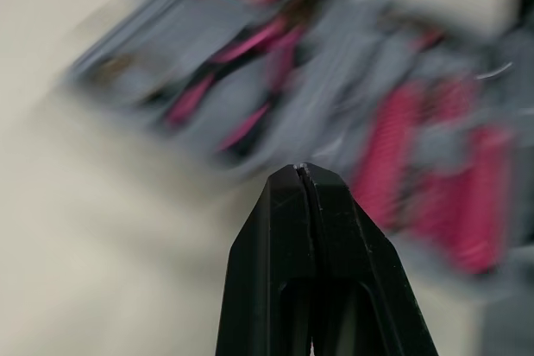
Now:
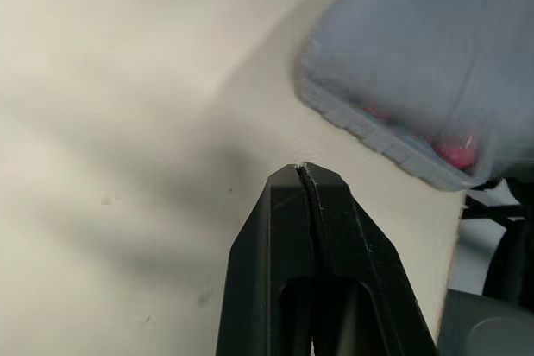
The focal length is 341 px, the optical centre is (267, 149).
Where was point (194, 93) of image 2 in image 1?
[149, 222]
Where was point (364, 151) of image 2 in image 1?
hidden
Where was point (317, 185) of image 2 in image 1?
on the gripper
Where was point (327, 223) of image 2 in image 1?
on the gripper
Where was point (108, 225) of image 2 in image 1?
out of view
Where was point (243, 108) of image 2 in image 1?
[205, 231]
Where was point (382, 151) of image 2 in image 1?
hidden
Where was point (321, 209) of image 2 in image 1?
on the gripper
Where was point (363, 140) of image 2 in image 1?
hidden
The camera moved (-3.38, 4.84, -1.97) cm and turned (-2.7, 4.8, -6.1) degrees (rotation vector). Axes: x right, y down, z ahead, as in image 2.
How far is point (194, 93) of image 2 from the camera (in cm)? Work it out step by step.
Match in image 1: (149, 222)
Lens distortion: small
Without the rotation = (149, 222) rotated by (2.7, -4.8, 6.1) degrees = (111, 193)
Shift in y = 193 − 93 = 100 px
Pixels from centre = 193 − 149 = 44 px
Depth = (focal length × move down − pixels from centre × move ahead) / shift = (341 × 4.84 − 44 × (-1.97)) / 100 = (1650.44 − (-86.68)) / 100 = 1737.12 / 100 = 17.4 cm
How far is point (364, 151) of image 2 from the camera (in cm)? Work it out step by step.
Match in image 1: hidden, so can't triangulate
Depth by eye ≈ 18.5 cm
